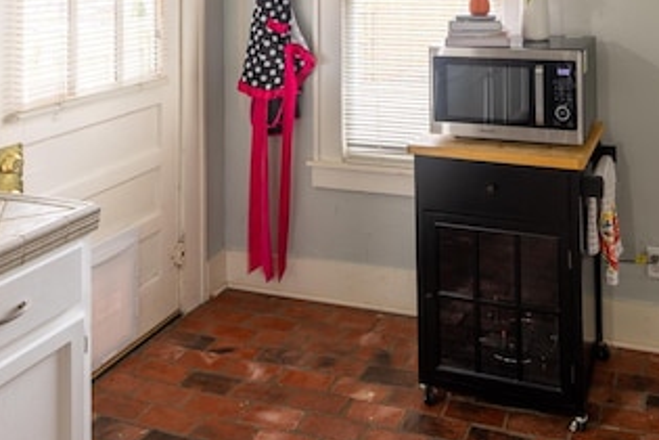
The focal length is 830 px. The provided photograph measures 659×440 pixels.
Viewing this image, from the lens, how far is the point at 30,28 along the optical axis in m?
2.73

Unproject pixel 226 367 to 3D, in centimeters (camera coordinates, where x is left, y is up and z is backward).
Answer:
(36, -53, -314)

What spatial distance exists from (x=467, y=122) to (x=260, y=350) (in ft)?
4.00

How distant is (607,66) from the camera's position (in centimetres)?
294

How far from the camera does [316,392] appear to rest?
2.92 m

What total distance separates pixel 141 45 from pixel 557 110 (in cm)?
160

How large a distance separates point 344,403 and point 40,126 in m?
1.33

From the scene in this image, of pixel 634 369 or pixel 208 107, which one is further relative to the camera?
pixel 208 107

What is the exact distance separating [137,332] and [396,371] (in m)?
1.03

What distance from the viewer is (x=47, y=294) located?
183 centimetres

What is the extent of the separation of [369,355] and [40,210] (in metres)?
1.57

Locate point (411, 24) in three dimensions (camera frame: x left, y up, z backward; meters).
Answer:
(-0.33, 0.78, -3.27)

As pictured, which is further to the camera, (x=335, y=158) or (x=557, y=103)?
(x=335, y=158)

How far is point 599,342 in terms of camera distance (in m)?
3.04

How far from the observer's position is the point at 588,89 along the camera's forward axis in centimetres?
267

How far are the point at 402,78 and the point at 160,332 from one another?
140 centimetres

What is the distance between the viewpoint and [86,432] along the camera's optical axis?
1.98 metres

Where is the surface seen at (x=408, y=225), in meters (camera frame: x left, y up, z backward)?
(-0.33, -0.02, -3.46)

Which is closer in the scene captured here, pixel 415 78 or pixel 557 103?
pixel 557 103

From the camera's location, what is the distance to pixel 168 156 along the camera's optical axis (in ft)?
11.3

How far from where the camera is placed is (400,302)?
3.55 m
